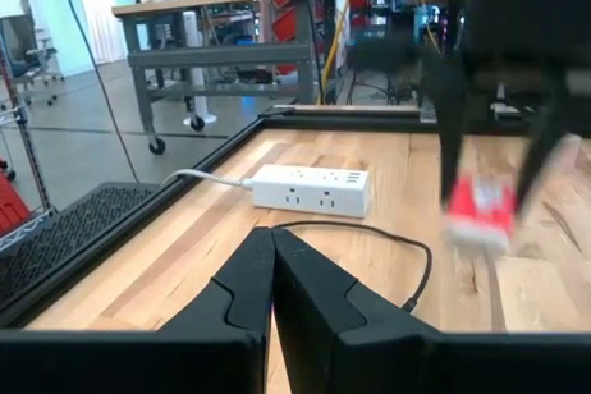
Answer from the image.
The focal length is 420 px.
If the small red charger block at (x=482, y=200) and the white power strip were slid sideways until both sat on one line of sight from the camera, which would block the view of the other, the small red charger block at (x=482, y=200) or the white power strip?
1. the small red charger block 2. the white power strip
1.
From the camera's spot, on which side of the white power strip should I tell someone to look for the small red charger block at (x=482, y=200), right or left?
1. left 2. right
2.
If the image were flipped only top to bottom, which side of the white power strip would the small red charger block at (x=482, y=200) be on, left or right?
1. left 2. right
2.
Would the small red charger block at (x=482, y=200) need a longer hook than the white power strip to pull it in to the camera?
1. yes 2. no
2.
